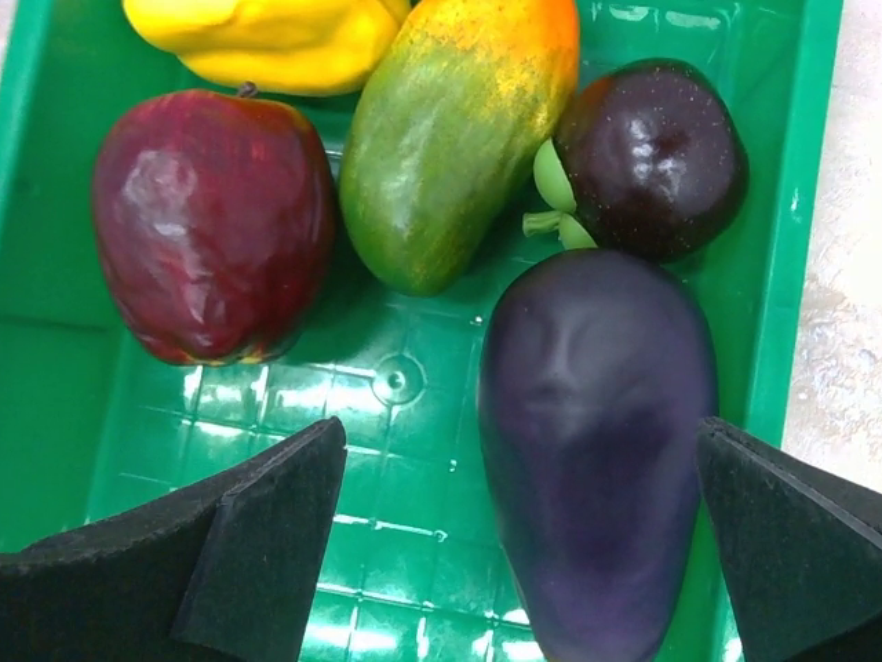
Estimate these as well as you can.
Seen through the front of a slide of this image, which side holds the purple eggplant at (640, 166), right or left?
right
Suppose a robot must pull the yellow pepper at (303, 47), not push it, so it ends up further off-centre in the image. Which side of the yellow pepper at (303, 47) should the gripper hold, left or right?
left
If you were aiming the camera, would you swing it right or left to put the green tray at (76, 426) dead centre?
left
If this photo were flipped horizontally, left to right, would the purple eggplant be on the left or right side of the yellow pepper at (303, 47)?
left
